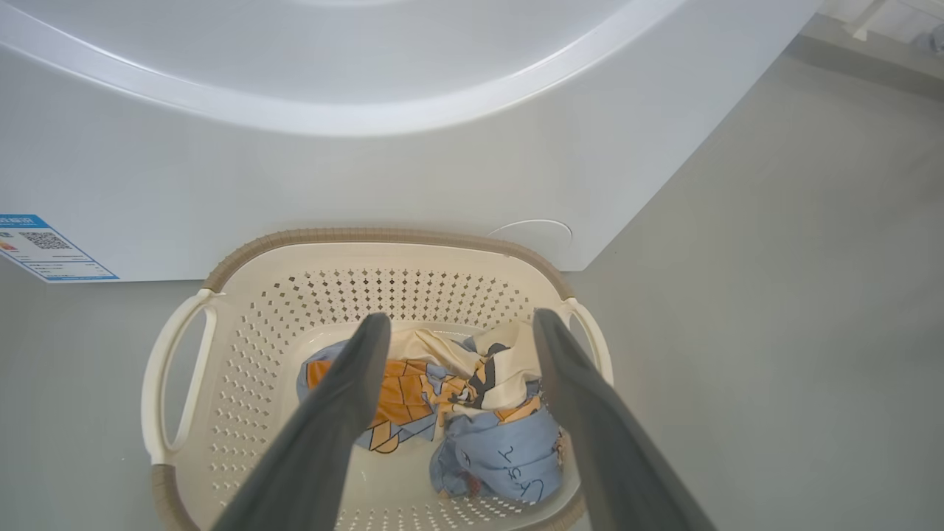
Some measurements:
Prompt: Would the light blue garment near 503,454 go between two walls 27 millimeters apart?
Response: No

